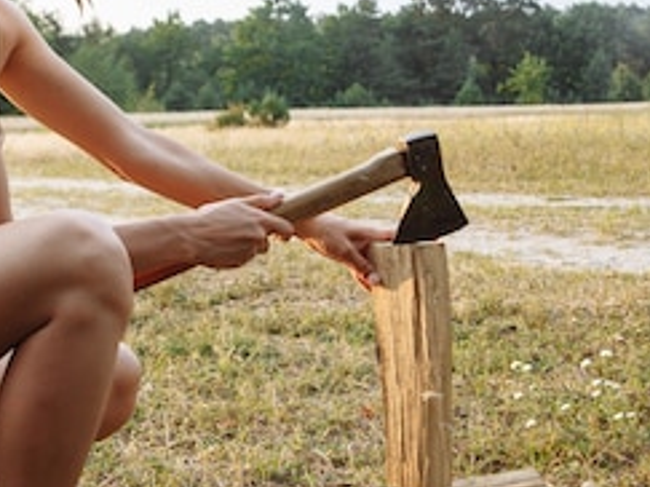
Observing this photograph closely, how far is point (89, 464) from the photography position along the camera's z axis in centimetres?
346

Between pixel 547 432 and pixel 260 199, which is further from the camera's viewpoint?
pixel 547 432

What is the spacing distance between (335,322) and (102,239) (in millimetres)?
3026

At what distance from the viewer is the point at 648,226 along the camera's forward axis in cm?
809

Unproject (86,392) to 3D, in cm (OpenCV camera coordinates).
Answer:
(-41, 26, 209)

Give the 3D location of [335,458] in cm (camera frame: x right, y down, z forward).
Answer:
(3, 62, 353)

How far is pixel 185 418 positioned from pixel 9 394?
181cm

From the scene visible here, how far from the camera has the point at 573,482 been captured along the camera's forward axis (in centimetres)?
322

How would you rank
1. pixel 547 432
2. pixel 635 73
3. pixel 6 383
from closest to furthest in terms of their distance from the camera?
pixel 6 383, pixel 547 432, pixel 635 73

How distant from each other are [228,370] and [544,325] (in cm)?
123

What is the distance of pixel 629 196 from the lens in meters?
10.4

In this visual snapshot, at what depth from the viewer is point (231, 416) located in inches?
152

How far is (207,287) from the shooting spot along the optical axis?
5.85 m

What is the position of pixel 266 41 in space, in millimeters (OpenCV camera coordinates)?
(-2157, -7356, 44319)

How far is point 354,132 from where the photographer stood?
19.1 meters

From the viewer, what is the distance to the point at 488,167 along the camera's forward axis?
13.1 m

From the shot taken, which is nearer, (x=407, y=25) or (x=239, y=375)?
(x=239, y=375)

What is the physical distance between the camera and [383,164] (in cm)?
262

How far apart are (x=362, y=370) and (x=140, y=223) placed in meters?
2.21

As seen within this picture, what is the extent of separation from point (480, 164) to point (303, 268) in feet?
24.3

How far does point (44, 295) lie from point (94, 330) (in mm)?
108

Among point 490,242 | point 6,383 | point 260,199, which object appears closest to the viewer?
point 6,383

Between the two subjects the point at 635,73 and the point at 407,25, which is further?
the point at 407,25
